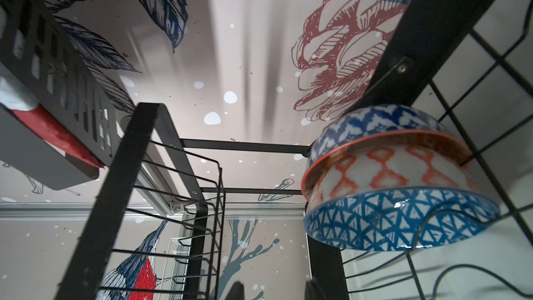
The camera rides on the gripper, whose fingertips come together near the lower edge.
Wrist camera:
Ignoring sideways offset, the blue geometric bowl at (374, 221) is ahead of the fingertips along the gripper's pointing direction by 9.3 cm.
The arm's lateral step to align the jaws with the blue geometric bowl at (374, 221) is 9.6 cm right.
